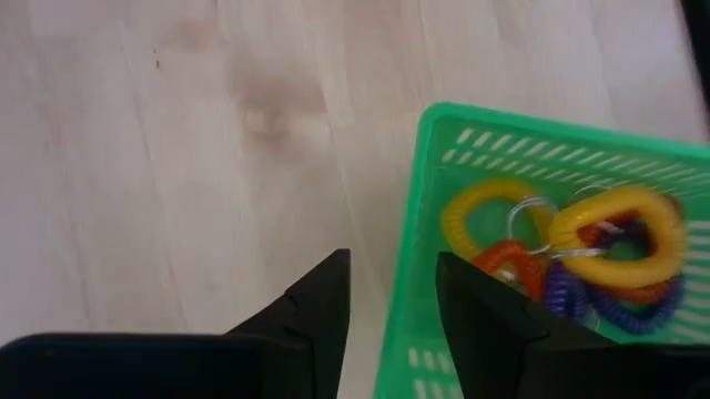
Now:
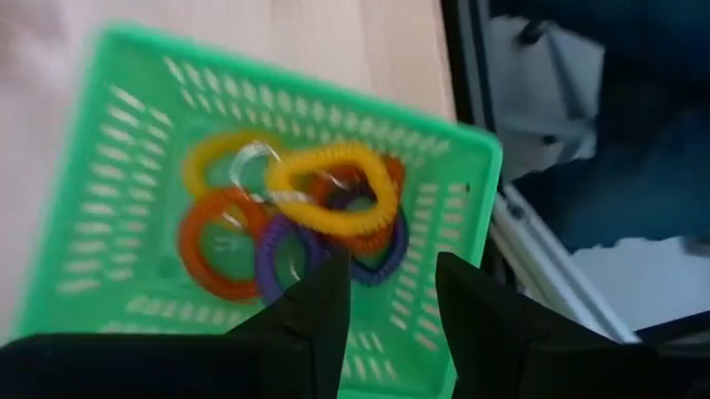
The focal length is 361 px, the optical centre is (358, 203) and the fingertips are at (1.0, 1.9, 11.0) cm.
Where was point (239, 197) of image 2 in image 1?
[513, 252]
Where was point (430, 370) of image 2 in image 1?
out of view
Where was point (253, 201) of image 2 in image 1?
[527, 254]
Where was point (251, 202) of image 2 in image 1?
[525, 255]
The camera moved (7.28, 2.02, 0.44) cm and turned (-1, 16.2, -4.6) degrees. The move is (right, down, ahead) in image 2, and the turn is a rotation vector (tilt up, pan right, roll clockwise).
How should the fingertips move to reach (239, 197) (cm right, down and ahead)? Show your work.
Match in image 1: (513, 252)
Lens distortion: small
With the camera's turn undone = (513, 252) rotated by (1, -16.2, 4.6) degrees = (399, 250)
Parallax in x = 399 - 239 = 160 px
Pixels from centre = 399 - 358 = 41 px
Depth = (focal length * move right - pixels from centre * move ahead) / parallax = (361 * 7.28 - 41 * 0.44) / 160 = (2628.08 - 18.04) / 160 = 2610.04 / 160 = 16.3 cm
Right of the camera = (x - centre x) * depth / focal length = (239 - 358) * 16.3 / 361 = -5.4 cm
Down from the camera = (y - centre y) * depth / focal length = (197 - 203) * 16.3 / 361 = -0.3 cm
Offset = (right, down, depth) - fingertips = (-5.4, -0.3, 16.3) - (1.0, 1.9, 11.0) = (-6.4, -2.2, 5.3) cm
Between the fingers? no
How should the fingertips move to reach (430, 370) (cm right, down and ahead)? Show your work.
Match in image 1: out of view, so can't triangulate
Depth by eye ~ 16.6 cm
Right of the camera ~ 3.4 cm
Down from the camera ~ 7.8 cm
Offset = (right, down, depth) - fingertips = (3.4, 7.8, 16.6) - (1.0, 1.9, 11.0) = (2.4, 5.9, 5.6) cm
Between the fingers? no
